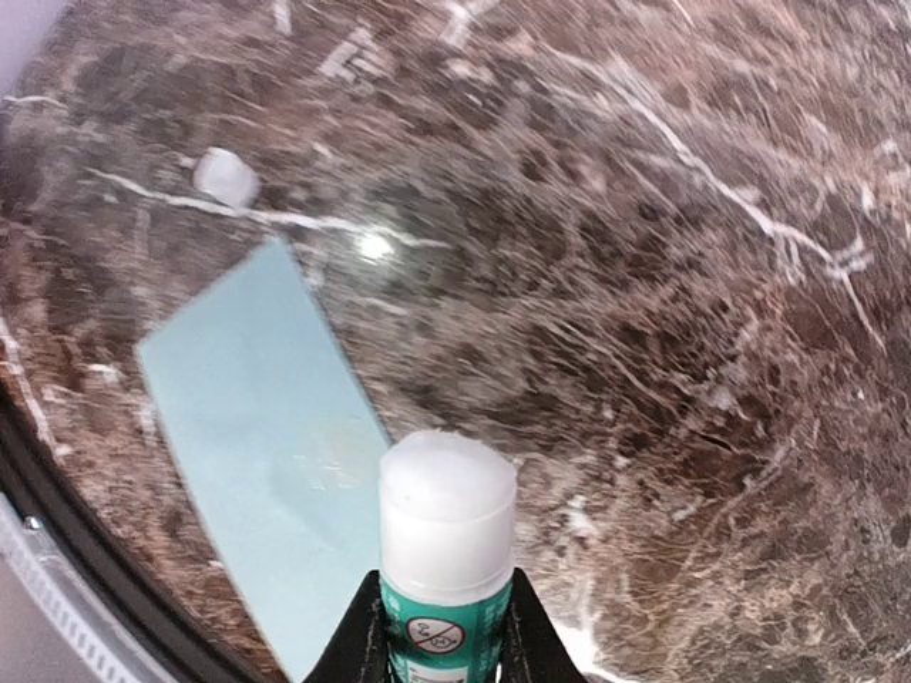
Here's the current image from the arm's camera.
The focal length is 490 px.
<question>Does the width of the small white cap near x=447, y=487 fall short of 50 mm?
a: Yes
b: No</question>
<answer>a</answer>
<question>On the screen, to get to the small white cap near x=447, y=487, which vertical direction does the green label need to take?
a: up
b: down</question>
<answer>a</answer>
